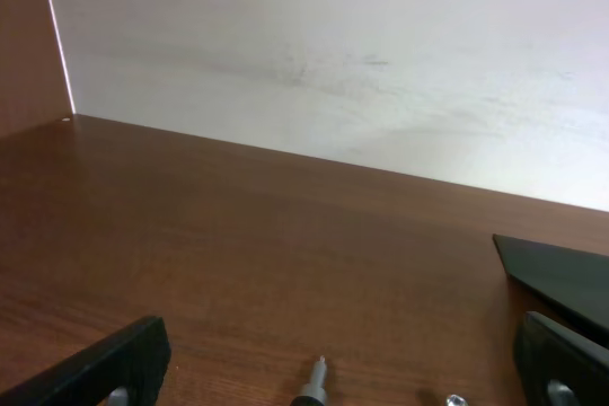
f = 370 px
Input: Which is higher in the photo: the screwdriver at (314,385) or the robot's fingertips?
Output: The robot's fingertips are higher in the photo.
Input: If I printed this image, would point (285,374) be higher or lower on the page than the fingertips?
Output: Point (285,374) is lower in the image.
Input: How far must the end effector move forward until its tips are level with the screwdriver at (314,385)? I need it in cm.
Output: Roughly 9.7 cm ahead of the tips.
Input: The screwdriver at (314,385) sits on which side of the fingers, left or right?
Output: Left, I think.
